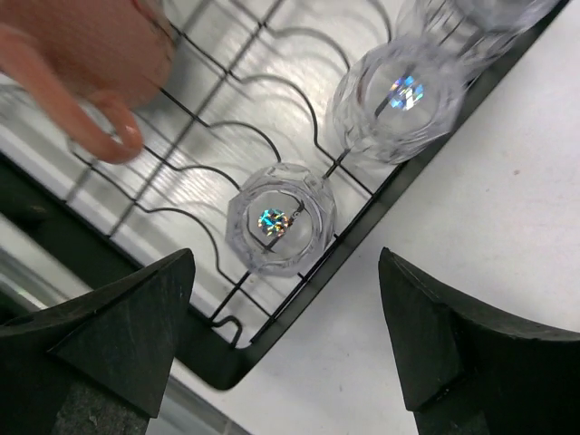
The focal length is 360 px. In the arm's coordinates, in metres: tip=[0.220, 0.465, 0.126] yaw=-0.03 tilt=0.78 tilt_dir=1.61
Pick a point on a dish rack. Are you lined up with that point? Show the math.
Dish rack: pixel (240, 108)
Going straight down, the gripper lands at: (288, 252)
Offset right in the picture ≈ -0.043 m
Offset up in the picture ≈ 0.084 m
Picture right, in the arm's axes = (cos(yaw), sin(yaw)) = (cos(-0.03), sin(-0.03)) = (1.000, -0.030)
Picture up, in the arm's axes = (-sin(yaw), cos(yaw)) = (0.030, 1.000)
Move = offset right · picture right + offset up · picture up = -0.043 · (1.000, -0.030) + 0.084 · (0.030, 1.000) = (-0.040, 0.085) m
Target = tip + move = (0.220, 0.465) + (-0.040, 0.085) = (0.180, 0.550) m
Distance to move = √((-0.040)² + 0.085²) = 0.094 m
Lined up (within 0.02 m)? 0.094 ≥ 0.02, so no
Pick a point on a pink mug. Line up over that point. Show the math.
Pink mug: pixel (100, 52)
Going straight down, the gripper lands at: (288, 252)
Offset right in the picture ≈ -0.090 m
Offset up in the picture ≈ 0.093 m
Picture right, in the arm's axes = (cos(yaw), sin(yaw)) = (cos(-0.03), sin(-0.03)) = (1.000, -0.030)
Picture up, in the arm's axes = (-sin(yaw), cos(yaw)) = (0.030, 1.000)
Move = offset right · picture right + offset up · picture up = -0.090 · (1.000, -0.030) + 0.093 · (0.030, 1.000) = (-0.087, 0.096) m
Target = tip + move = (0.220, 0.465) + (-0.087, 0.096) = (0.133, 0.561) m
Distance to move = √((-0.087)² + 0.096²) = 0.130 m
Lined up before the move (within 0.02 m)? 0.130 ≥ 0.02, so no
